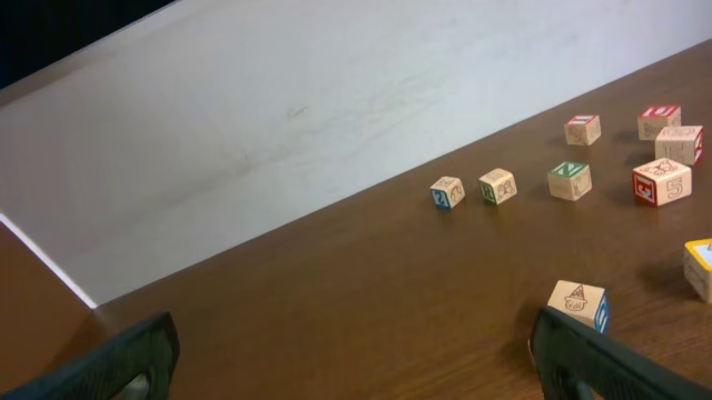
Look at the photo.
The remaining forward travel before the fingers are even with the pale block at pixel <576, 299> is 12.8 centimeters.
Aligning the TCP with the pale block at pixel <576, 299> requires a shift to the right.
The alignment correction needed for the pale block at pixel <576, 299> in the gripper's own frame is 15.7 centimeters right and 10.3 centimeters down.
